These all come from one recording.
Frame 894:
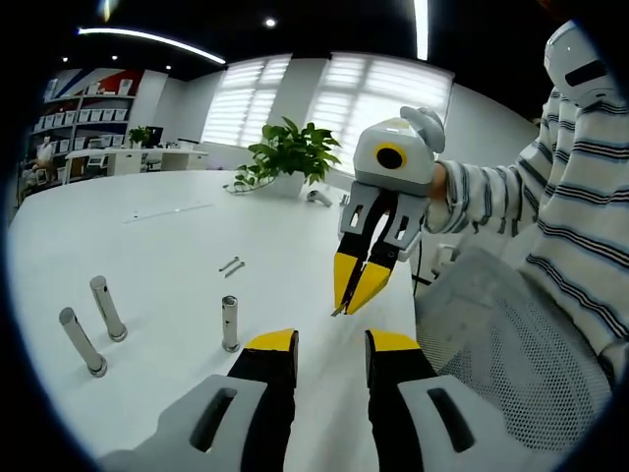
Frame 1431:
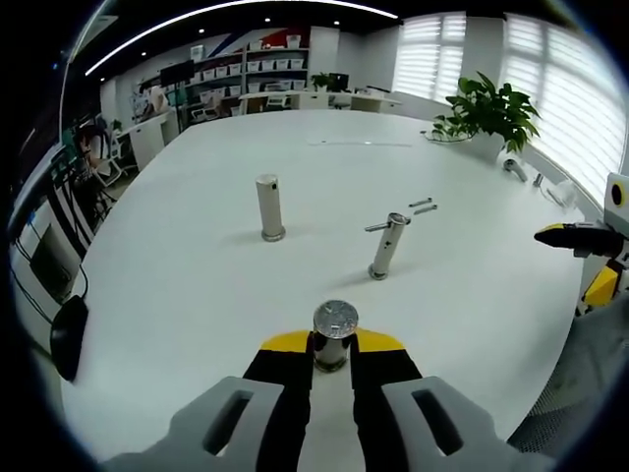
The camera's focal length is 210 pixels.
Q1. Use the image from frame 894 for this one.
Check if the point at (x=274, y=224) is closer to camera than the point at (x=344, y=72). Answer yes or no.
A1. Yes

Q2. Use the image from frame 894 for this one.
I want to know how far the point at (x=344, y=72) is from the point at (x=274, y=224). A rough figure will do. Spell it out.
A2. Nine feet

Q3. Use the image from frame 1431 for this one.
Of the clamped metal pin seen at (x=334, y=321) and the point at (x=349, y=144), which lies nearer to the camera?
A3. The clamped metal pin seen at (x=334, y=321)

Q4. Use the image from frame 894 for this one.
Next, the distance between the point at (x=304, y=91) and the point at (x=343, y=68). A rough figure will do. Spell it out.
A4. Two feet

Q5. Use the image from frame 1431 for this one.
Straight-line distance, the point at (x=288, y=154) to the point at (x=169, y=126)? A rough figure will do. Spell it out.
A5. Twelve feet

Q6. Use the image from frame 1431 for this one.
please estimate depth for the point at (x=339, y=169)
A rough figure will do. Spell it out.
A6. One foot

